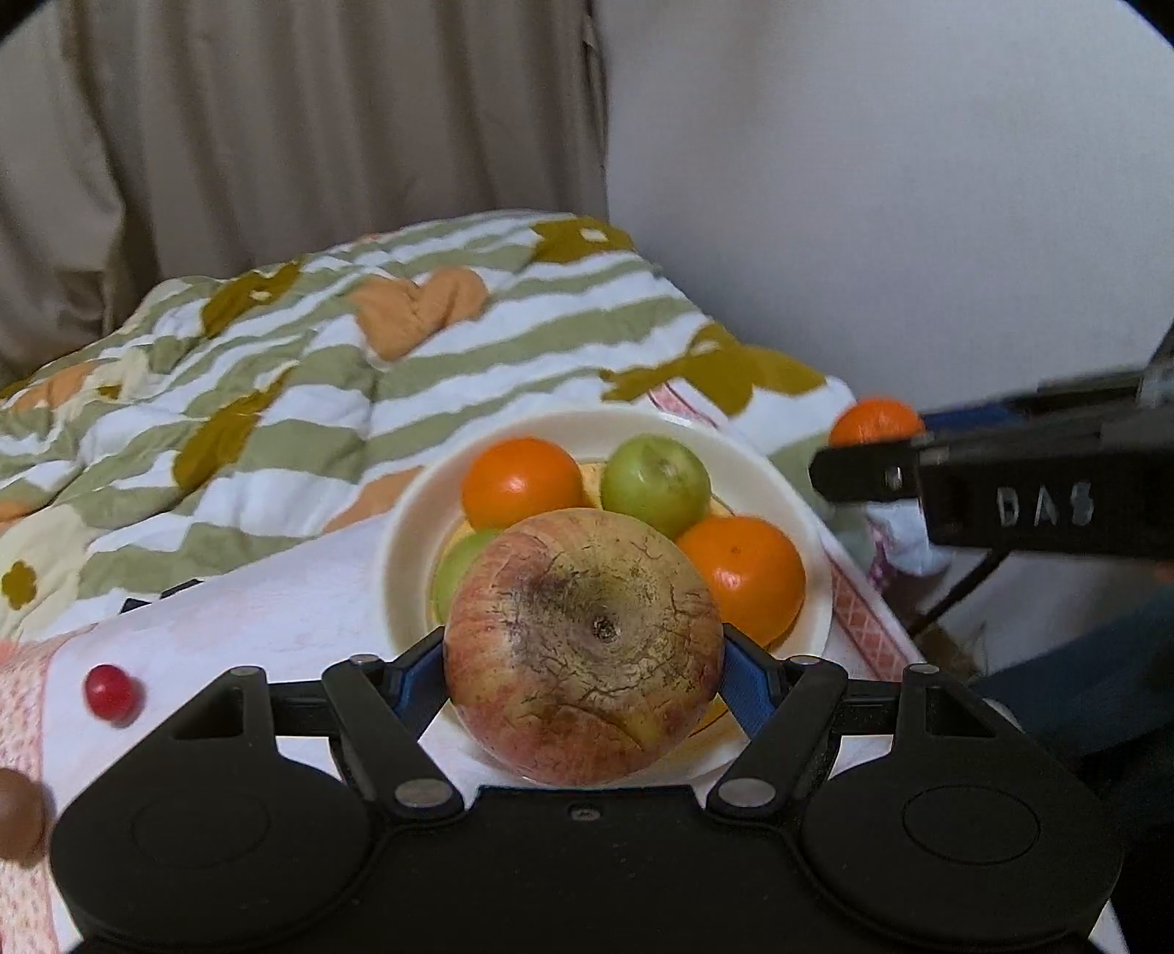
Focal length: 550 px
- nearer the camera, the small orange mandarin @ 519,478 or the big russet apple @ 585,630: big russet apple
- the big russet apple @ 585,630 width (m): 0.06
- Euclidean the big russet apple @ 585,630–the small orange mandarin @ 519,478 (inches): 5
